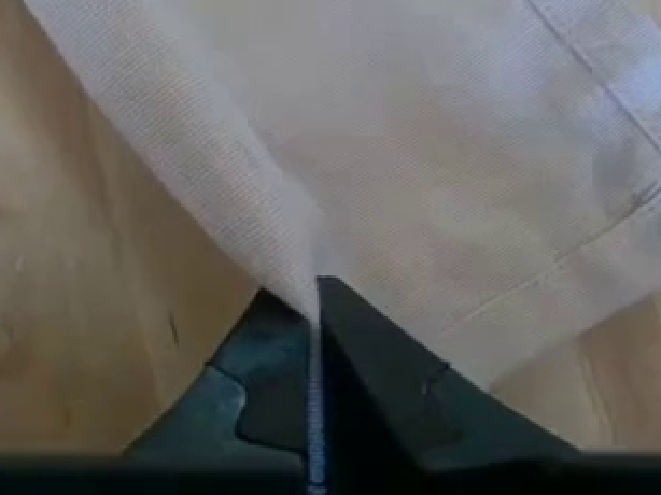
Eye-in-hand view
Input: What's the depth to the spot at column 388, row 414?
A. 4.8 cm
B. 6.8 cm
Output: B. 6.8 cm
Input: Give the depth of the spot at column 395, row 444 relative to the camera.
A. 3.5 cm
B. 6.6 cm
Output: B. 6.6 cm
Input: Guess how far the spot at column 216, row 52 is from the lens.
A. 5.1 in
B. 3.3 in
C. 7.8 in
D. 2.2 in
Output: A. 5.1 in
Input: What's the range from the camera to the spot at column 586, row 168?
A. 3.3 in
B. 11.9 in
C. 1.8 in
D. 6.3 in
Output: D. 6.3 in
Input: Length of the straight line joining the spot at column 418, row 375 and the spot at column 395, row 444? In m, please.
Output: 0.009 m
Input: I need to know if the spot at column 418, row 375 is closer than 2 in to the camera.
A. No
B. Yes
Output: A. No
